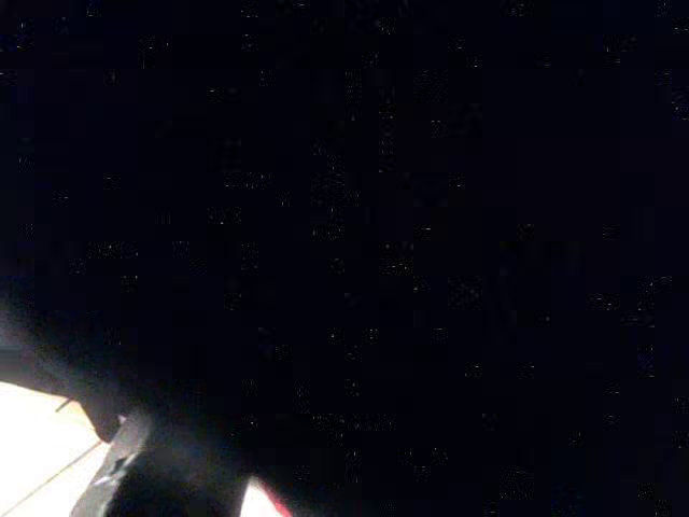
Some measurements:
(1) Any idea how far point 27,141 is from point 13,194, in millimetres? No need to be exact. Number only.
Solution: 10
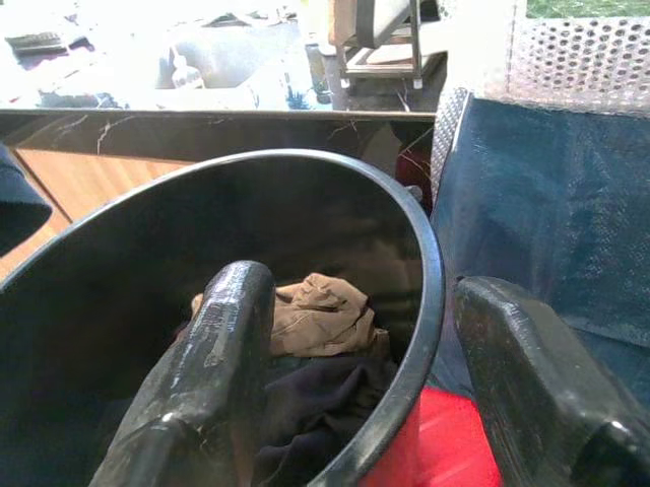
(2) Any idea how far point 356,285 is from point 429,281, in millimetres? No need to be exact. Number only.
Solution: 177
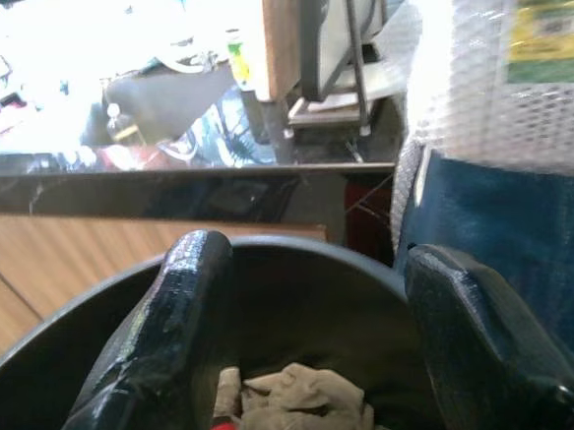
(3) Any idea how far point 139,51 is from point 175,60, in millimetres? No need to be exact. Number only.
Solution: 131
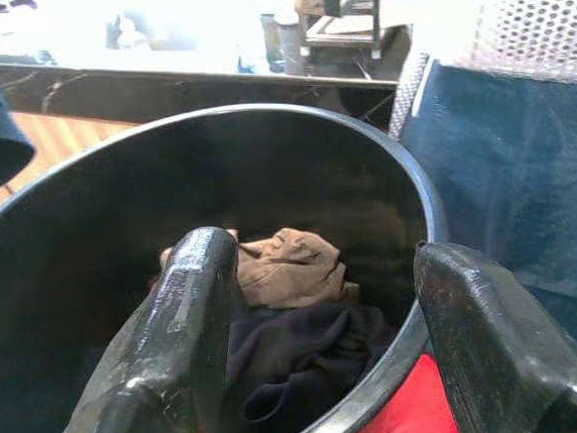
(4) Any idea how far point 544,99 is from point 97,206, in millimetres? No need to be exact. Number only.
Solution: 381
